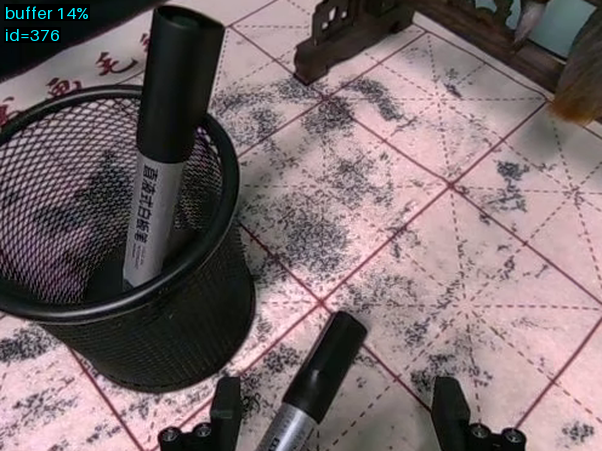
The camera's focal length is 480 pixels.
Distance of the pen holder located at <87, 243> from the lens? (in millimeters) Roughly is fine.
240 millimetres
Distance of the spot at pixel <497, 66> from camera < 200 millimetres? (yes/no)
No
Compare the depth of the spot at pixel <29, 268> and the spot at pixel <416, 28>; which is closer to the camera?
The spot at pixel <29, 268>
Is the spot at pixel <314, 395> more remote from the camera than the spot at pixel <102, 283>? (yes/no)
No
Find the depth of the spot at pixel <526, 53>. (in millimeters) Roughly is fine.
236 millimetres
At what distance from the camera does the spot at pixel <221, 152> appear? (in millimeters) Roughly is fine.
157 millimetres
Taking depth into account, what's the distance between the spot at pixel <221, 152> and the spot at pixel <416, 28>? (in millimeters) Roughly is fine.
245 millimetres
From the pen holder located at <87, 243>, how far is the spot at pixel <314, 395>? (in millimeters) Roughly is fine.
136 millimetres
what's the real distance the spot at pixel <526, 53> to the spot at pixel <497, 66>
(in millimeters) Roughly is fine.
88 millimetres
